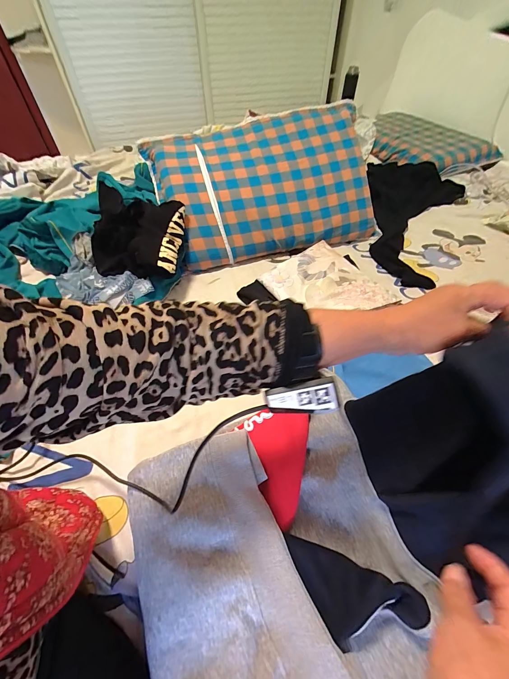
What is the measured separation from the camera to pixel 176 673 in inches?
11.23

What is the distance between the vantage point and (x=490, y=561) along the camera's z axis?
0.246m

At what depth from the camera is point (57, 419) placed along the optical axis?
0.192 metres

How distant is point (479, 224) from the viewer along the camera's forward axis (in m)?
0.926

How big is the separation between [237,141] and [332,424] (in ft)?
2.706

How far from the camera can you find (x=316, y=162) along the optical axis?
820 millimetres

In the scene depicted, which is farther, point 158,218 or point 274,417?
point 158,218

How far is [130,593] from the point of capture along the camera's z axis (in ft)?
1.181

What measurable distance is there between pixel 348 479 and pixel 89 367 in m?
0.360

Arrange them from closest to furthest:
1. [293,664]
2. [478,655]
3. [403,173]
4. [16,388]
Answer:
[16,388]
[478,655]
[293,664]
[403,173]

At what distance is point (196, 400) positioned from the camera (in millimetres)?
275

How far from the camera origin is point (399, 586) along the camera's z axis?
0.325m

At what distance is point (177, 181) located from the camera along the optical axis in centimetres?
75.5

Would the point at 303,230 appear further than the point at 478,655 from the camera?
Yes

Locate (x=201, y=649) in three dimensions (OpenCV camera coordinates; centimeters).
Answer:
(-5.5, 32.5, 29.8)

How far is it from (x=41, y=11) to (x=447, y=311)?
239.1cm

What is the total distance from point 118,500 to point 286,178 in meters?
0.846

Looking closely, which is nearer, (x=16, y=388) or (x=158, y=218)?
(x=16, y=388)

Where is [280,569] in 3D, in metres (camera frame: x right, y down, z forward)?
(0.031, 0.275, 0.340)

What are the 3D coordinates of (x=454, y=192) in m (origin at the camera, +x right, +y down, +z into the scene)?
(0.750, -0.552, 1.064)

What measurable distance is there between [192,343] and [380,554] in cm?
37.1

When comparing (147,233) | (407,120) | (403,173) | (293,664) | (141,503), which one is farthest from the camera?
(407,120)

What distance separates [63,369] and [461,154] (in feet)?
5.135
